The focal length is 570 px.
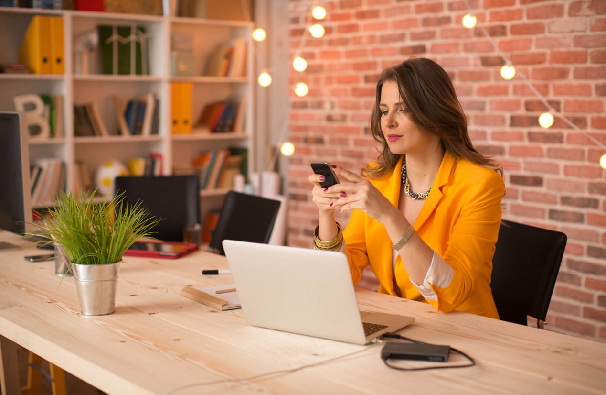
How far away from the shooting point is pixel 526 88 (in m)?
2.93

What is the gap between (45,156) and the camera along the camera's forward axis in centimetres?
379

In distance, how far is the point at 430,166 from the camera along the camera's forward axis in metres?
1.86

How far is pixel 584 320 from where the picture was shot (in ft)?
9.25

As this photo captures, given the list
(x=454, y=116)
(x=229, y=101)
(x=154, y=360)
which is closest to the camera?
(x=154, y=360)

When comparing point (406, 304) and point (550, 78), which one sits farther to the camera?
point (550, 78)

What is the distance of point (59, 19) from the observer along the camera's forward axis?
11.6 ft

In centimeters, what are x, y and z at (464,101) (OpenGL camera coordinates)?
(91, 54, -318)

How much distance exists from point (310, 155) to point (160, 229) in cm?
147

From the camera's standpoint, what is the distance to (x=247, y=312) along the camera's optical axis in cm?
134

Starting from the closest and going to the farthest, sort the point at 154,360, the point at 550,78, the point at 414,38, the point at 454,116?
the point at 154,360 → the point at 454,116 → the point at 550,78 → the point at 414,38

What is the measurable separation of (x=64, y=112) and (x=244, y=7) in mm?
1619

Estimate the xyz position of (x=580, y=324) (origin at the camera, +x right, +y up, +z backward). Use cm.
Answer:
(139, -64, -283)

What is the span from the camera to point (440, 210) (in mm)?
1764

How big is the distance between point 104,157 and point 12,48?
0.92 m

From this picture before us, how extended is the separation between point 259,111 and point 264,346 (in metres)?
3.50

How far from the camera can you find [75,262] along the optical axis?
141 centimetres

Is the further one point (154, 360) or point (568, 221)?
point (568, 221)

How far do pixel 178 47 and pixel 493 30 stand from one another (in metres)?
2.21

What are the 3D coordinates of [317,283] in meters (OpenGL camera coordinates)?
(0.03, -0.18, -1.18)

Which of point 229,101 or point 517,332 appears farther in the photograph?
point 229,101

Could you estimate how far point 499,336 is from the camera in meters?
1.31

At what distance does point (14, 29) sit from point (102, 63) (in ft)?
1.84
